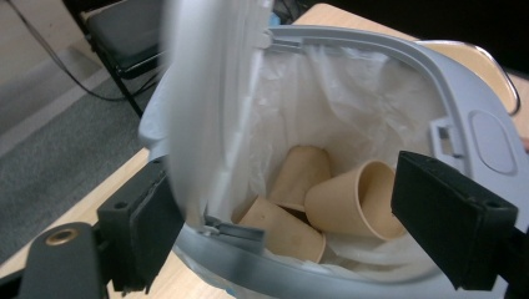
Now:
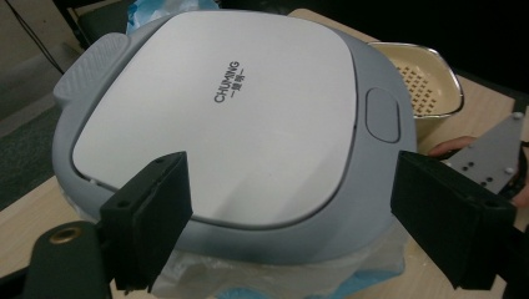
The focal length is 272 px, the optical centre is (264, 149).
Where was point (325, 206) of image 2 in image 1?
hidden
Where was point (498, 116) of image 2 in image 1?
out of view
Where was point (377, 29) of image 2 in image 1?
[387, 17]
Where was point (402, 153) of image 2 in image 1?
on the gripper
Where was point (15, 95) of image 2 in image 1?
[25, 100]
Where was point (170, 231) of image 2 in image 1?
on the gripper
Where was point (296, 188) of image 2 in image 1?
hidden
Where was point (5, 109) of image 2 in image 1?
[16, 115]
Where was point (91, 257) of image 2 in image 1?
on the gripper
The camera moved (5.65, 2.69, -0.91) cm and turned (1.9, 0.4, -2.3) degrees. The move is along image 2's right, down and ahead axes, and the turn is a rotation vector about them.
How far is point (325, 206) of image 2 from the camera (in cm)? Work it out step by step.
In image 1: hidden, so can't triangulate
Estimated depth ≈ 12.9 cm
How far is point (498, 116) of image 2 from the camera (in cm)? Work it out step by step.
In image 1: out of view, so can't triangulate
Estimated depth ≈ 48.9 cm
